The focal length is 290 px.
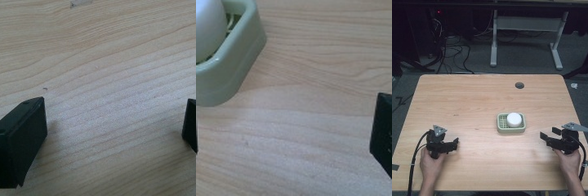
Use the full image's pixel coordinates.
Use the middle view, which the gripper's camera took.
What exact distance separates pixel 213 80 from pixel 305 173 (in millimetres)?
81

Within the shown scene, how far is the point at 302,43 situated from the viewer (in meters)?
0.222

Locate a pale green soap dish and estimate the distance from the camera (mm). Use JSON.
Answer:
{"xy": [232, 70], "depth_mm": 189}

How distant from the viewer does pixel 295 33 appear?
0.230 metres

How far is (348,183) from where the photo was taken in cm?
15.3

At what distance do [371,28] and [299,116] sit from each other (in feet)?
0.311

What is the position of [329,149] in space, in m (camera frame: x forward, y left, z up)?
(0.166, -0.020, -0.030)

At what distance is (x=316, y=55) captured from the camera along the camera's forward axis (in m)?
0.212

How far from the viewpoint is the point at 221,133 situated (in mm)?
180

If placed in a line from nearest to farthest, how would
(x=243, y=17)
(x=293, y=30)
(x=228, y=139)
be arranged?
(x=228, y=139), (x=243, y=17), (x=293, y=30)

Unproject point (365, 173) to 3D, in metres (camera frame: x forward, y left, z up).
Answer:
(0.156, -0.037, -0.040)

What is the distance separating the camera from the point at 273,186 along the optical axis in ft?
0.511

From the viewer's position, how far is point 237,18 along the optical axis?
22.4 centimetres

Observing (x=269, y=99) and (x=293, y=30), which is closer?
(x=269, y=99)

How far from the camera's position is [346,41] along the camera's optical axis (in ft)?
0.714

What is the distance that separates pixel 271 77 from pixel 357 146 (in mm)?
77

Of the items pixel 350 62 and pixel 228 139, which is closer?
pixel 228 139
